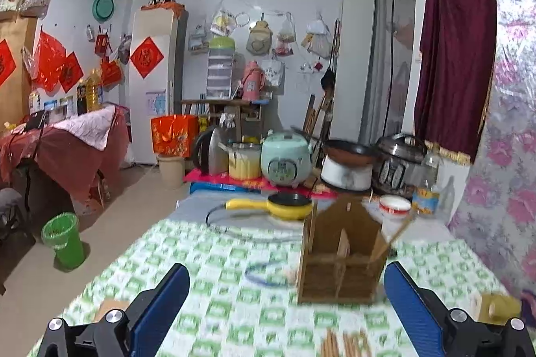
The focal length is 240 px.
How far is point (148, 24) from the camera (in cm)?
165.0
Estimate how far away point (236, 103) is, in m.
1.981
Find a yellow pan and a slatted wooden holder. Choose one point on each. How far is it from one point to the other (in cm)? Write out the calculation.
Yellow pan: pixel (283, 205), depth ≈ 77.6 cm
Slatted wooden holder: pixel (344, 246), depth ≈ 39.3 cm
Difference across the image ≈ 12.3 cm
Depth difference = 77.6 − 39.3 = 38.3 cm
Distance = √(difference across the image² + depth difference²) = √(12.3² + 38.3²) = 40.2 cm
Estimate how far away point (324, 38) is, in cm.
201.8
